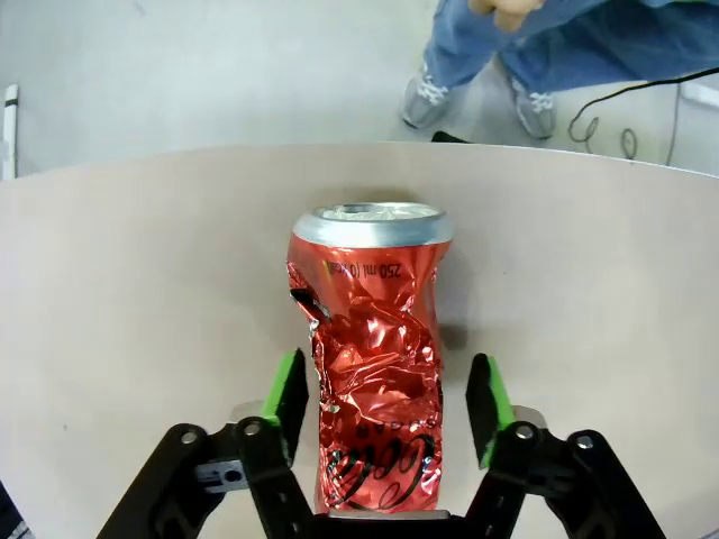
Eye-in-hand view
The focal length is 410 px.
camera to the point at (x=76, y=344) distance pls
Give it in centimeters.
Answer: 17.2 cm.
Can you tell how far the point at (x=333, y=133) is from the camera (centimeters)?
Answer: 92.8 cm.
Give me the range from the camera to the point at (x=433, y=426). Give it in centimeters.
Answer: 12.6 cm.
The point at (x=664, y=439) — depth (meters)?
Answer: 0.177 m.
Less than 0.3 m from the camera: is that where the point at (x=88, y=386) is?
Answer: Yep.
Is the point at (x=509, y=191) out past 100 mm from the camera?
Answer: Yep.
